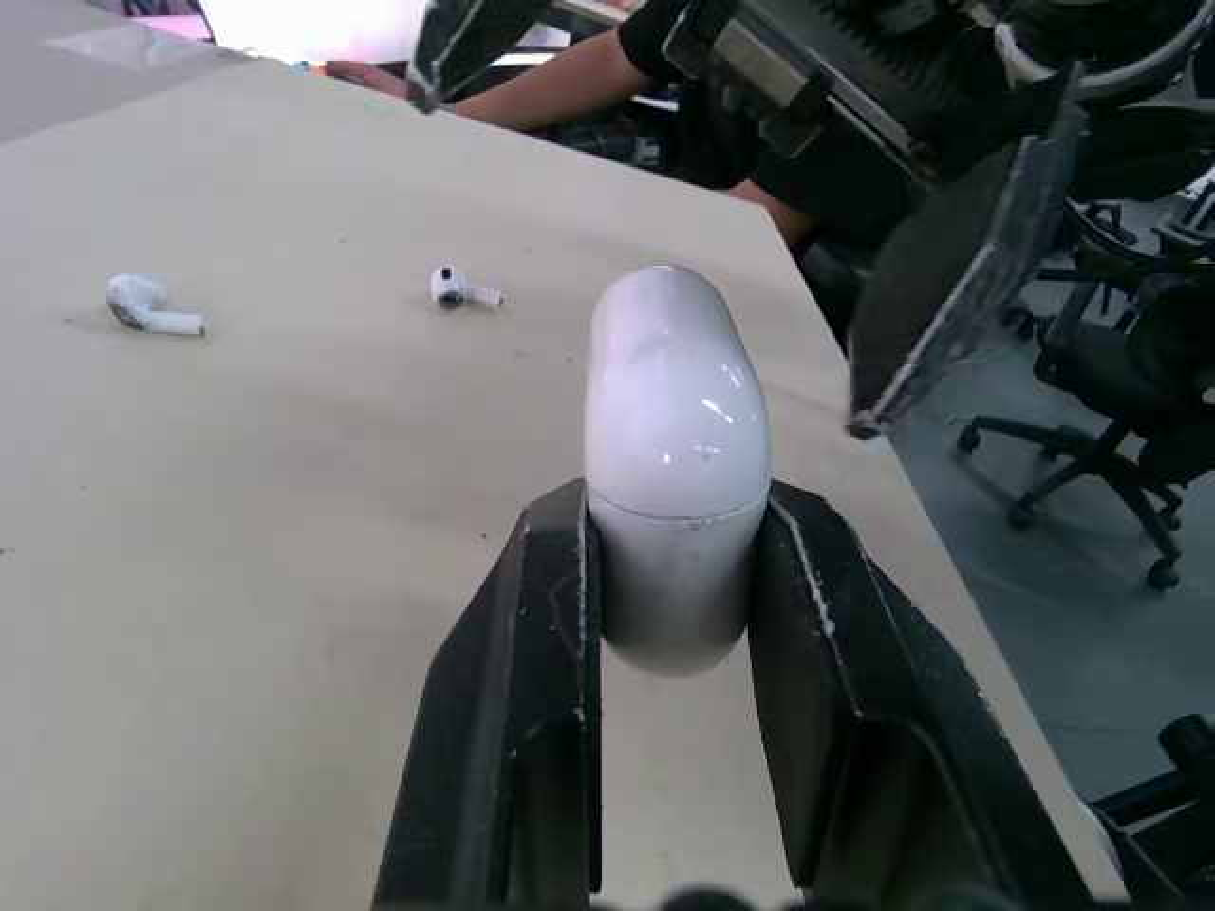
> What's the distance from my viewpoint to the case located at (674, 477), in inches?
I'd estimate 2.9 in.
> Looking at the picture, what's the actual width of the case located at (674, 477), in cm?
That'd be about 2.0 cm.
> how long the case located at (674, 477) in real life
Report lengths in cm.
Looks like 5.1 cm.
